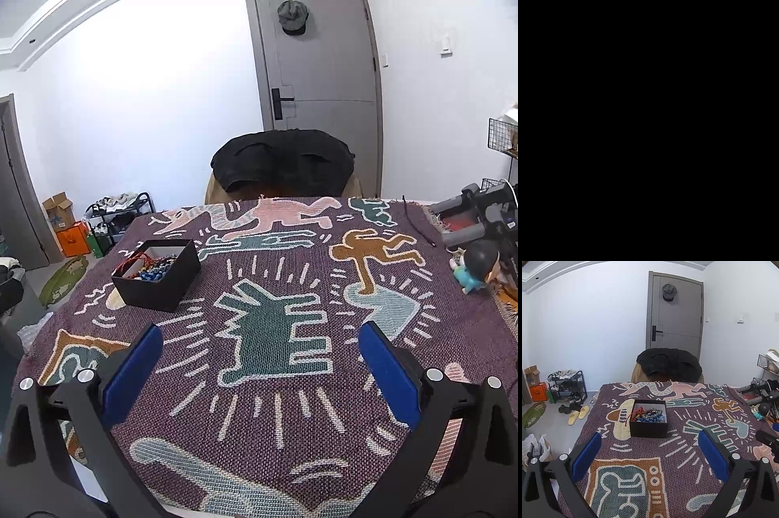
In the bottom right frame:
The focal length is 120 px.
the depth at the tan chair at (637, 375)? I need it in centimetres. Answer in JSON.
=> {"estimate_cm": 79.2}
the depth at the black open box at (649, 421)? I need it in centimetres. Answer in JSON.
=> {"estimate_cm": 33.6}
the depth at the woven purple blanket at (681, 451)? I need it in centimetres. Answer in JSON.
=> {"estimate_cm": 28.8}
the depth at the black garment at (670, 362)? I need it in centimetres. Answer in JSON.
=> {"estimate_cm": 82.5}
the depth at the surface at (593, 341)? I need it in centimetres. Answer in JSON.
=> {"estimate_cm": 157.6}
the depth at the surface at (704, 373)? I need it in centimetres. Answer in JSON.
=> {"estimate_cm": 173.1}
